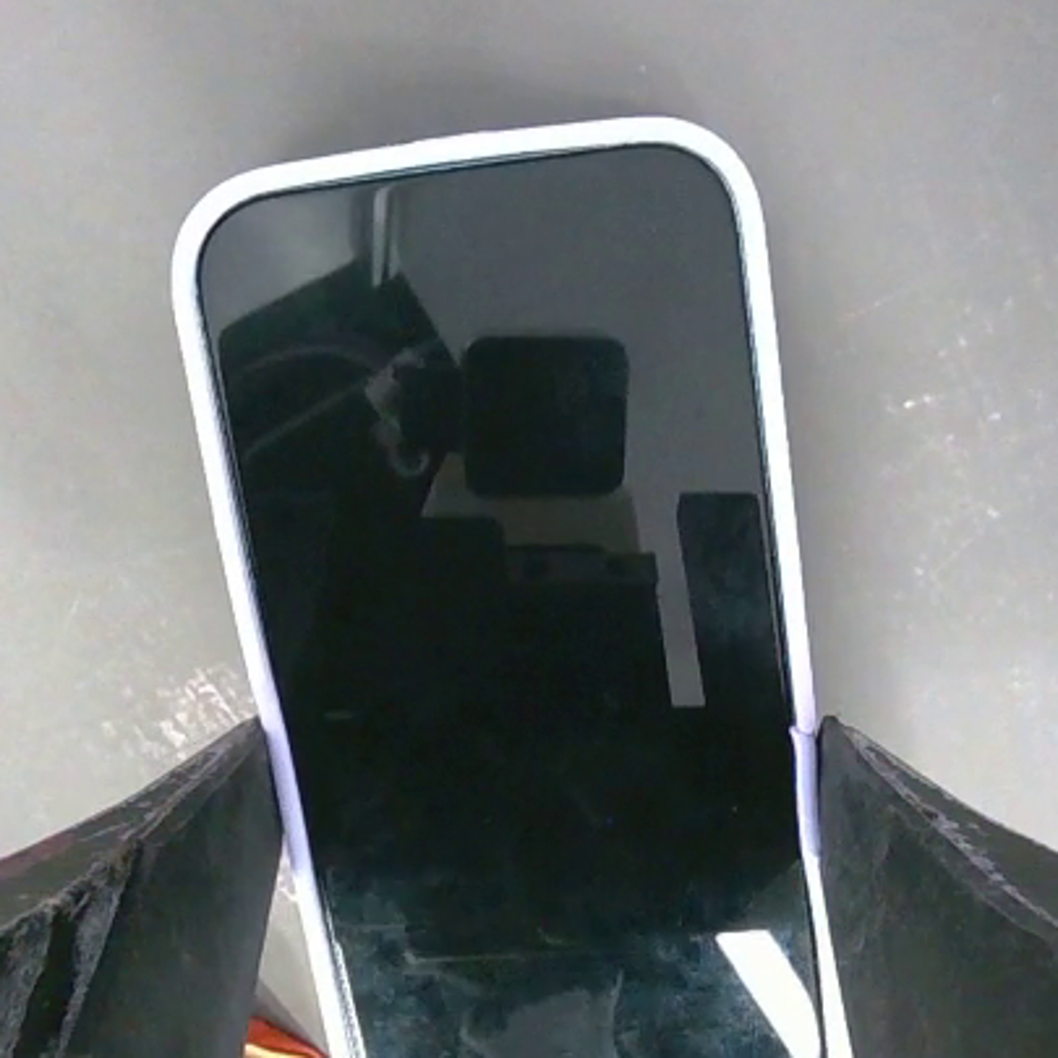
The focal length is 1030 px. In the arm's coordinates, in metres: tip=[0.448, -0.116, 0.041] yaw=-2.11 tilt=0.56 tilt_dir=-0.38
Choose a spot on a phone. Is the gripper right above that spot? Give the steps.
Phone: at (481, 356)
Where the gripper would land: (556, 745)
Offset right in the image ≈ -0.009 m
Offset up in the image ≈ 0.055 m
Image right, in the arm's axes = (cos(yaw), sin(yaw)) = (cos(-2.11), sin(-2.11)) = (-0.513, -0.858)
Image up, in the arm's axes = (-sin(yaw), cos(yaw)) = (0.858, -0.513)
Move = offset right × image right + offset up × image up = -0.009 × (-0.513, -0.858) + 0.055 × (0.858, -0.513) = (0.052, -0.020) m
Goal = tip + move = (0.448, -0.116) + (0.052, -0.020) = (0.500, -0.136) m
Length of the move = √(0.052² + (-0.020)²) = 0.056 m
Lined up (within 0.02 m)? 0.056 ≥ 0.02, so no
